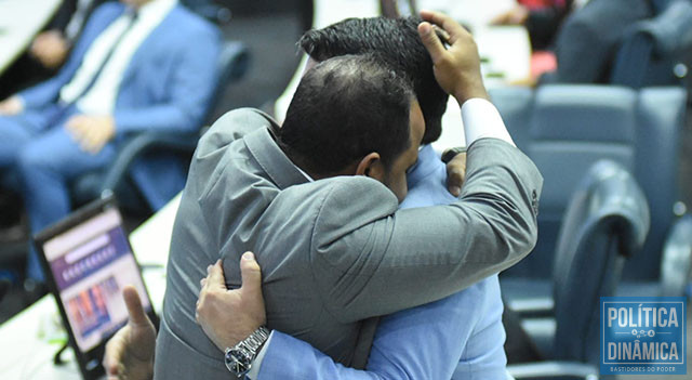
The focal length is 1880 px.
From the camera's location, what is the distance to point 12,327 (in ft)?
13.1

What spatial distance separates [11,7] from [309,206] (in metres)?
7.13

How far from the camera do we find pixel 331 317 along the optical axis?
2238mm

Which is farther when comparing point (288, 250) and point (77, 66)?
point (77, 66)

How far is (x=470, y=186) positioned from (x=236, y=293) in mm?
318

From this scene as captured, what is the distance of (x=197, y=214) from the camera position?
2512 mm

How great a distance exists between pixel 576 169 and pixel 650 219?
10.3 inches

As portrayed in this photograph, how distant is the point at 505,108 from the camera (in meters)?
5.58

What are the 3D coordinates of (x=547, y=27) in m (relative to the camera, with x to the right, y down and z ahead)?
(1.12, -0.90, 10.43)

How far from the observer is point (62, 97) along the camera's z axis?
25.4ft

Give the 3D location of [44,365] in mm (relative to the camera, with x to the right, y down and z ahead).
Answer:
(-601, 350, 3752)

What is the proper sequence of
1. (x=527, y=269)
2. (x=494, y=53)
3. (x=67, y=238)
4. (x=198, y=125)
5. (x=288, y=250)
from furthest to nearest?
1. (x=494, y=53)
2. (x=198, y=125)
3. (x=527, y=269)
4. (x=67, y=238)
5. (x=288, y=250)

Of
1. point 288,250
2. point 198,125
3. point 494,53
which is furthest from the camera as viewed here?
point 494,53

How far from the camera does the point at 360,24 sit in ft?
8.63

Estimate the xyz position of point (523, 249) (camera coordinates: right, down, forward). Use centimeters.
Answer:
(22, 7, 230)

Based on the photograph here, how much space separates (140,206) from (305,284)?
463 cm

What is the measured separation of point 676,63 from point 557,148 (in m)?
2.21

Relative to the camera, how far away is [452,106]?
4.25 metres

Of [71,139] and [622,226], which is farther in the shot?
[71,139]

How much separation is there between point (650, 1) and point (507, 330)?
375 centimetres

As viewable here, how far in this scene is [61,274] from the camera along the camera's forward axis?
11.3 feet

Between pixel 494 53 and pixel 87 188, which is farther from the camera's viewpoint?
pixel 494 53

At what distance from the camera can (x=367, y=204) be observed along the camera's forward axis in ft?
7.19
